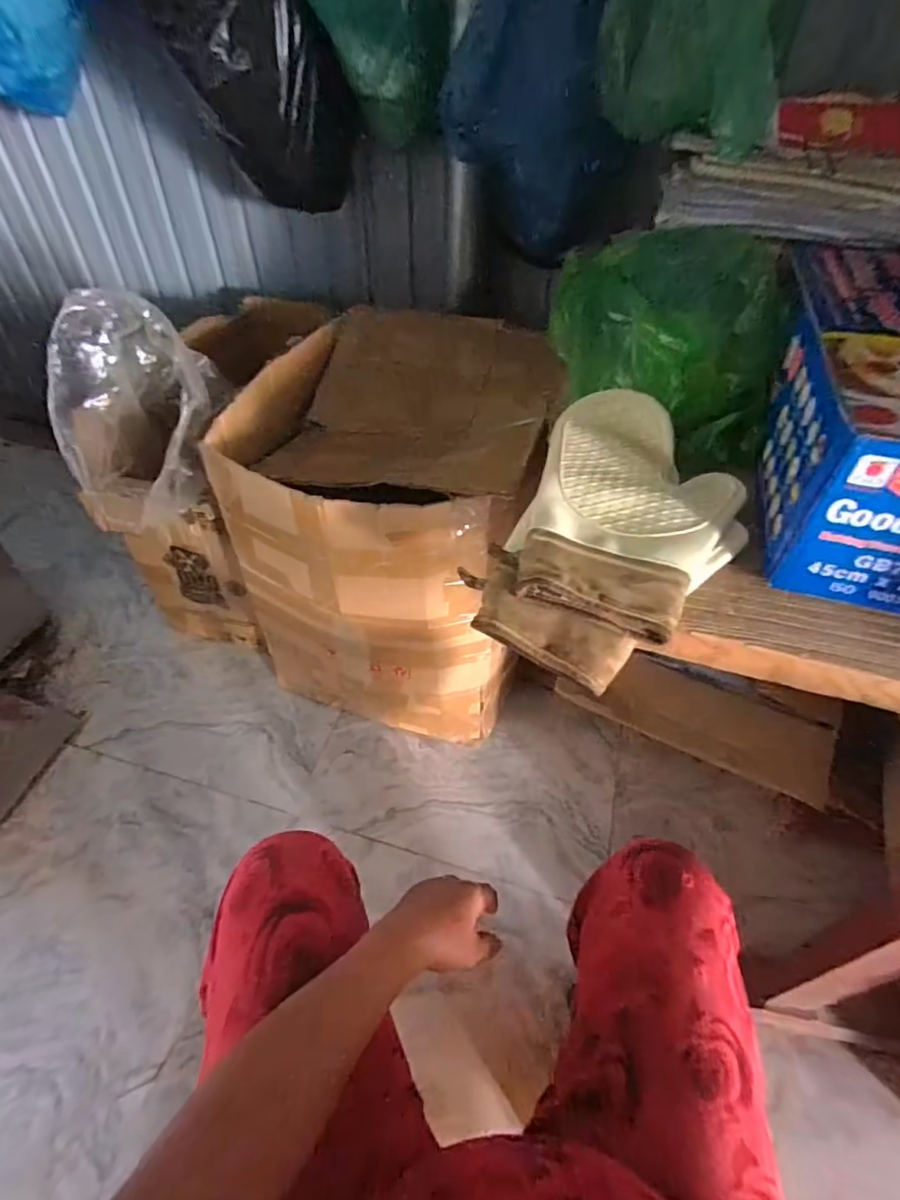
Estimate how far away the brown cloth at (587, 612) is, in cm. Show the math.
Endpoints: (459, 573), (672, 636)
Physical span ≈ 18.2 cm
Span in pixels = √((672 − 459)² + (636 − 573)²) = 222 px
Focal length ≈ 560 px
Depth = focal length × physical span ÷ span in pixels = 560 × 18.2 ÷ 222 = 45.9 cm
